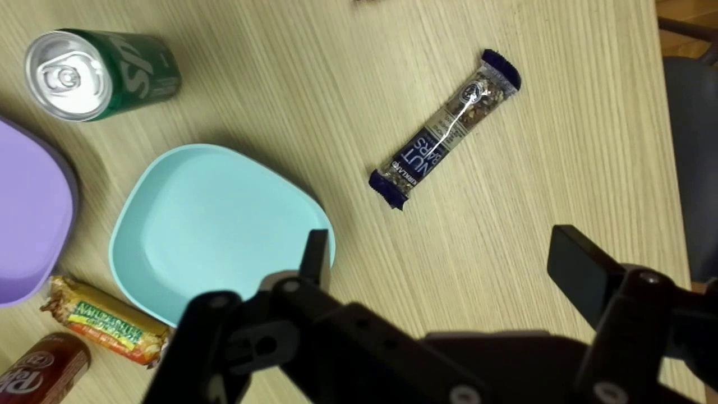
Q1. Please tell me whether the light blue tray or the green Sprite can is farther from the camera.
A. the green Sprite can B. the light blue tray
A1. B

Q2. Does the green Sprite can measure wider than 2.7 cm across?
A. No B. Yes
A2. B

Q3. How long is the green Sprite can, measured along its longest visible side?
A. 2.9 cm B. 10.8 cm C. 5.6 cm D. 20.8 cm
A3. B

